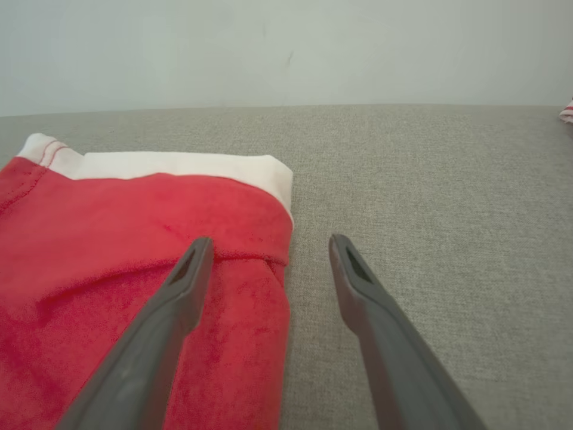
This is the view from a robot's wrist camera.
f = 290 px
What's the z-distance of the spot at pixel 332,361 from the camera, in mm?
123 millimetres from the camera.
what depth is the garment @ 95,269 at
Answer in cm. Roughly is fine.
Approximately 11 centimetres.
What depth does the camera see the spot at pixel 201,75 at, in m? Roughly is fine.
0.47 metres or so.
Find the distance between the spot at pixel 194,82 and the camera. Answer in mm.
That's 481 millimetres.
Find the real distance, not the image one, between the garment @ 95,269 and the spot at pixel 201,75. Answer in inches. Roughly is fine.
Close to 17 inches.
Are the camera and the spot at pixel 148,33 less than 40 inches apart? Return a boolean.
True
